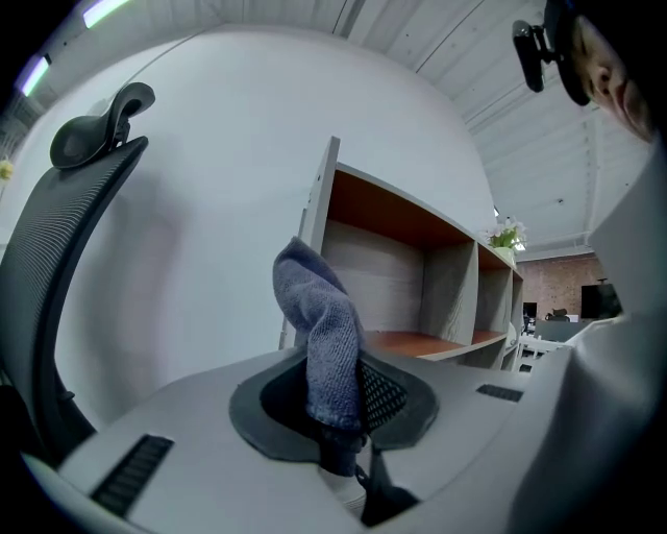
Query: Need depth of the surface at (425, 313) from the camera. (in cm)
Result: 33.4 centimetres
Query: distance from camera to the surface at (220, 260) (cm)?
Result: 22.3 centimetres
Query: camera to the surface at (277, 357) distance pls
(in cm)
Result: 8.4 centimetres
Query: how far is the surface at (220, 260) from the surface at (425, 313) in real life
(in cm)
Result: 43.7 centimetres
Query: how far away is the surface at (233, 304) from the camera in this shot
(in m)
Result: 0.225 metres
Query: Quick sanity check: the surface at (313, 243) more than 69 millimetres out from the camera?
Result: yes
